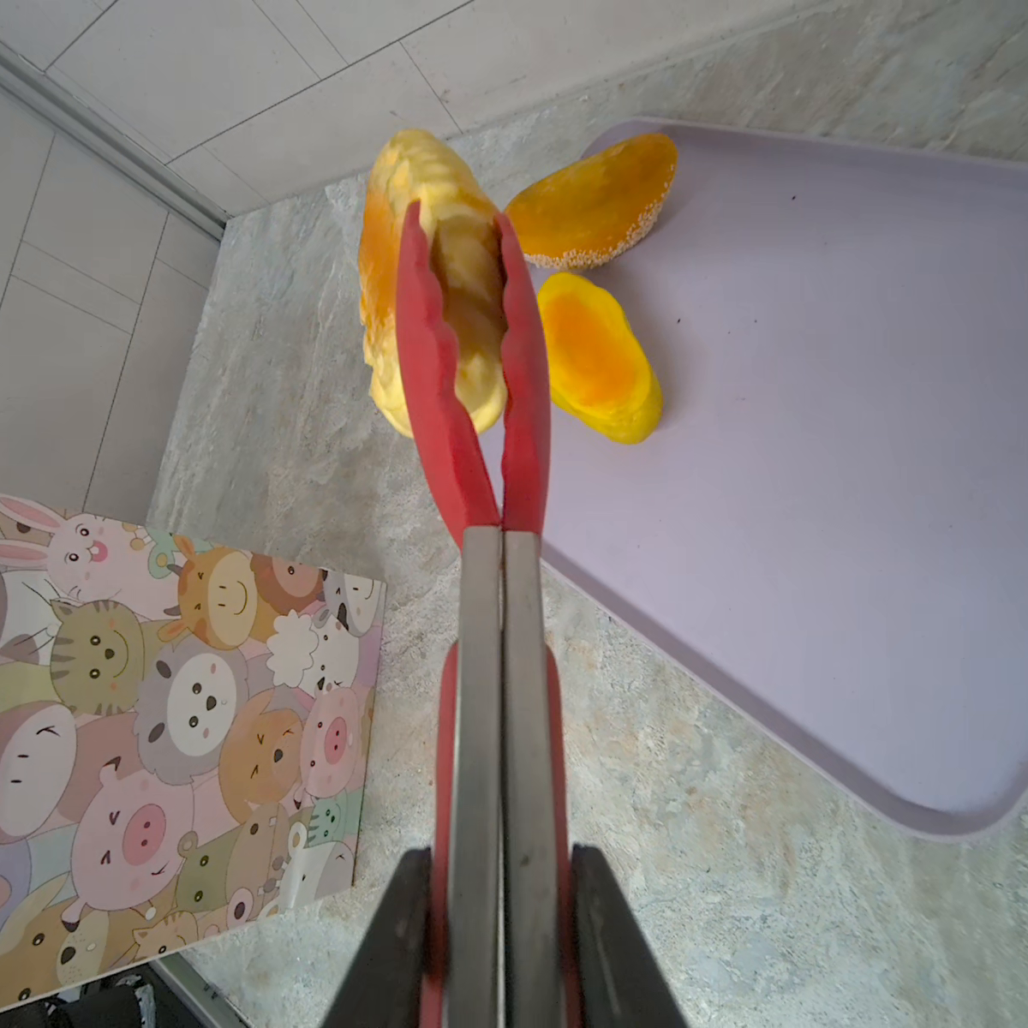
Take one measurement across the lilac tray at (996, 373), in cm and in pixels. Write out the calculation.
Actual size ≈ 29.3 cm
Edges: (899, 824), (983, 160)
Size in the image = sqrt((983 - 899)^2 + (824 - 160)^2) = 669 px
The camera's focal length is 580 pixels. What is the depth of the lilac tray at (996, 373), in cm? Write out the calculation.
Distance from the camera = focal length * actual size / size in the image = 580 * 29.3 / 669 = 25.4 cm
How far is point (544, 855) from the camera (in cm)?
8.7
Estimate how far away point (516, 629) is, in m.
0.104
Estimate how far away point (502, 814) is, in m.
0.093
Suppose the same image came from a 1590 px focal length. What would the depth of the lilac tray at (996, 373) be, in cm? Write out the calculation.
Distance from the camera = focal length * actual size / size in the image = 1590 * 29.3 / 669 = 69.6 cm
